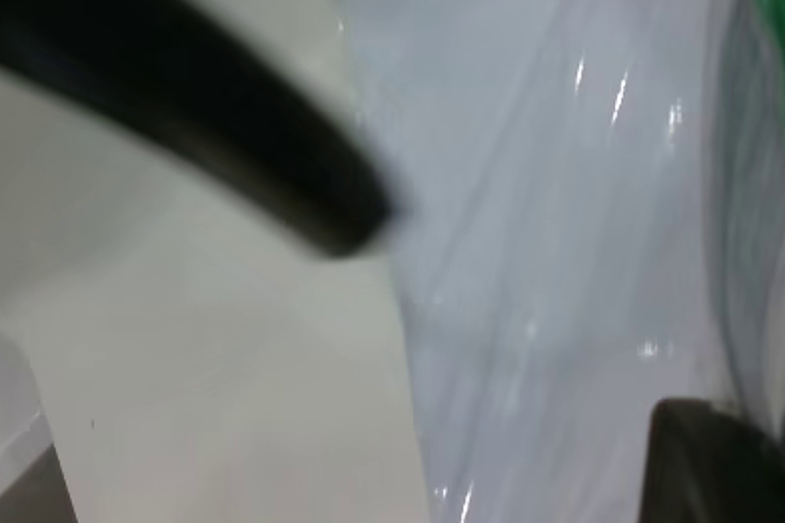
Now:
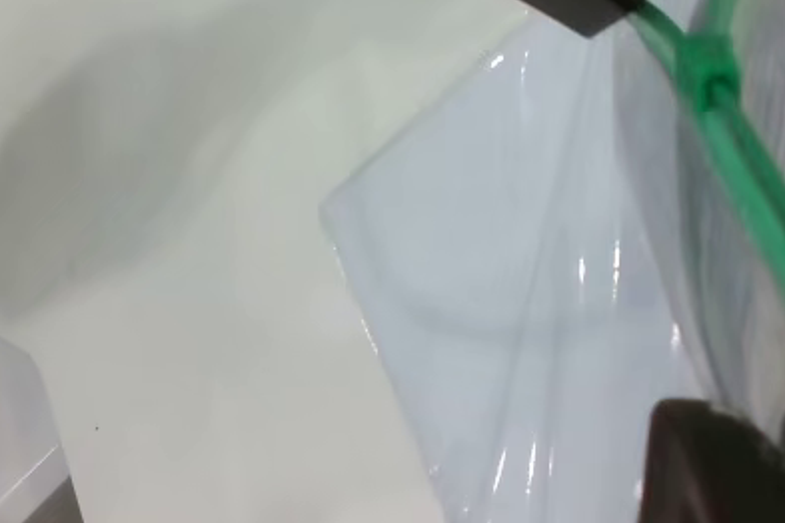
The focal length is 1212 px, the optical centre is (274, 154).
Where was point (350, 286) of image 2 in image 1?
[371, 277]
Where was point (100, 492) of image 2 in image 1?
[93, 495]
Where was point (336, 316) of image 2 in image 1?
[355, 310]
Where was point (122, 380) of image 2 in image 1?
[115, 373]
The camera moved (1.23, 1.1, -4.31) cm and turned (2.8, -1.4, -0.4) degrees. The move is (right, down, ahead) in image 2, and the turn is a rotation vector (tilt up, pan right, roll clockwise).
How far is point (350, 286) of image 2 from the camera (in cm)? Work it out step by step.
Same point in image 1: (371, 277)
Lens distortion: small
Corrected for the turn = (371, 277) rotated by (-2.8, 1.4, 0.4) degrees = (400, 338)
Shift in y = 338 - 286 = 52 px
Pixels from centre = 338 - 154 = 184 px
Depth = (focal length * move down - pixels from centre * move ahead) / shift = (1212 * 1.1 - 184 * (-4.31)) / 52 = (1333.2 - (-793.04)) / 52 = 2126.24 / 52 = 40.9 cm
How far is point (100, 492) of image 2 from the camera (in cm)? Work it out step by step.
Same point in image 1: (93, 495)
Lens distortion: small
Corrected for the turn = (93, 495) rotated by (-2.8, 1.4, 0.4) degrees = (118, 557)
Shift in y = 557 - 492 = 65 px
Pixels from centre = 557 - 154 = 403 px
Depth = (focal length * move down - pixels from centre * move ahead) / shift = (1212 * 1.1 - 403 * (-4.31)) / 65 = (1333.2 - (-1736.93)) / 65 = 3070.13 / 65 = 47.2 cm
